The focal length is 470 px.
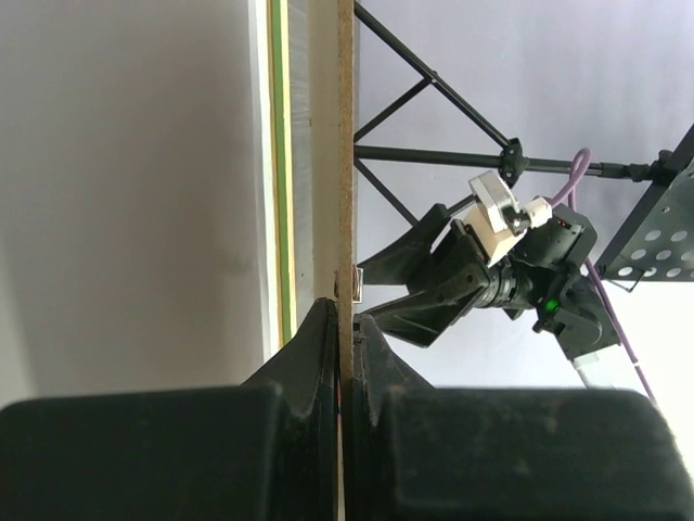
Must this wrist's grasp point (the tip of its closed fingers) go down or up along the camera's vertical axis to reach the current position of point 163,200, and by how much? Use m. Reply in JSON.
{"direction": "up", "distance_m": 0.052}

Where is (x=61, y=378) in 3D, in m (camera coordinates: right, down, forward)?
(-0.123, 0.051, 0.203)

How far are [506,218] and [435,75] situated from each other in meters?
0.288

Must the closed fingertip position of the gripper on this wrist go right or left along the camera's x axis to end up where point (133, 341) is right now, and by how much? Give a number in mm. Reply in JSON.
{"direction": "left", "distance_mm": 113}

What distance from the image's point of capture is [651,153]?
77.4cm

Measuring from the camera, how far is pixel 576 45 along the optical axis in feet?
2.465

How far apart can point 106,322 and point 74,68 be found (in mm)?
115

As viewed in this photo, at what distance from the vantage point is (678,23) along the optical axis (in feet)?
2.341

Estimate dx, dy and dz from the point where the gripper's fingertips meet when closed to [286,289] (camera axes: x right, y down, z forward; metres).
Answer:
(-0.057, 0.008, 0.293)

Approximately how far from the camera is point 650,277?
78.6 cm

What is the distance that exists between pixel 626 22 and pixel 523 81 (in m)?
0.174

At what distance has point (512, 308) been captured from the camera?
49.7cm

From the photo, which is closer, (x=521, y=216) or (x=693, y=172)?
(x=521, y=216)

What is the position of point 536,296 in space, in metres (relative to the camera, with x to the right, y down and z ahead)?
(0.200, 0.038, 0.488)

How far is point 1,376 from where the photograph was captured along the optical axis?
17.6cm

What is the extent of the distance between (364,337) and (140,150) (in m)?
0.185

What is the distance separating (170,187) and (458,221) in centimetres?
27.9

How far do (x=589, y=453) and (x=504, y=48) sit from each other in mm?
866

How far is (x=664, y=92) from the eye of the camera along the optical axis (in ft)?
2.443

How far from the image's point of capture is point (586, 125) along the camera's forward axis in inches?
30.81

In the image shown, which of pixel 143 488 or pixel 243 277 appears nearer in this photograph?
pixel 143 488

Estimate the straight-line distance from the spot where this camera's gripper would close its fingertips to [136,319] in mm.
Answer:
151

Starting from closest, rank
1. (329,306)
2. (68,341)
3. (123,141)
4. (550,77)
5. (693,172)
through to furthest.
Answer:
(329,306)
(68,341)
(123,141)
(693,172)
(550,77)

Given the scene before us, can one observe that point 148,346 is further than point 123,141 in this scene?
Yes

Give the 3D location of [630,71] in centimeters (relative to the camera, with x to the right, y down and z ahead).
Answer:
(46.3, -30.9, 74.5)

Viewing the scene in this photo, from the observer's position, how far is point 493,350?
92.6 cm

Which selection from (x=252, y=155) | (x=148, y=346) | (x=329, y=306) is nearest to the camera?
(x=329, y=306)
